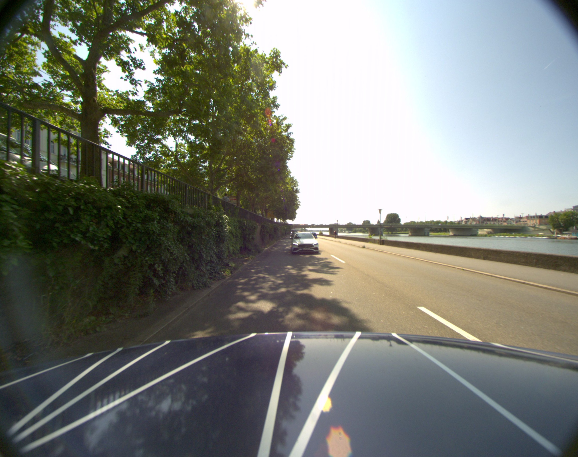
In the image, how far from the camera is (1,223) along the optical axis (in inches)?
74.4

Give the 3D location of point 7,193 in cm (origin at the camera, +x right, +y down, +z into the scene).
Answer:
(-281, -37, 202)

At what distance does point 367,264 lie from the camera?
992 centimetres

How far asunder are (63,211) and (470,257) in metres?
15.6

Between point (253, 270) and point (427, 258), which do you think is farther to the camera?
point (427, 258)

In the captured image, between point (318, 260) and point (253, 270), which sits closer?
point (253, 270)

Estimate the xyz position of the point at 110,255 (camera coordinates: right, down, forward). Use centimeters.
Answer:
(-302, 41, 340)

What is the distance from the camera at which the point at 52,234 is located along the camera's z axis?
99.6 inches

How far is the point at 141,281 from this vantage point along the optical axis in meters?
4.05

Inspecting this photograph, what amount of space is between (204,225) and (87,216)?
12.6 ft

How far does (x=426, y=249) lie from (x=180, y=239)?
16.1 metres

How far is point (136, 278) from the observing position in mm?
3665

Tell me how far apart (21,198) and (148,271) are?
1.94 metres

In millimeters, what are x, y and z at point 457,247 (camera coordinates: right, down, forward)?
(10158, 1030, 12320)

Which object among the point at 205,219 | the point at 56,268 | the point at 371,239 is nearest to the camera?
the point at 56,268

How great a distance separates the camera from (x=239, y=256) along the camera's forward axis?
12376mm

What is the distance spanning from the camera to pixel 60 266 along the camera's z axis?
2954 mm

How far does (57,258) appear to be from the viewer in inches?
112

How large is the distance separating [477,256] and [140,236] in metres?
14.6

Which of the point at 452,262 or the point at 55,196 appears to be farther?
the point at 452,262

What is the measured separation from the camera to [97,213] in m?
2.95

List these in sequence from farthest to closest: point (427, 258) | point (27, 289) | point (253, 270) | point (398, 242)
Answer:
point (398, 242) > point (427, 258) > point (253, 270) > point (27, 289)

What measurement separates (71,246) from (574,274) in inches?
534
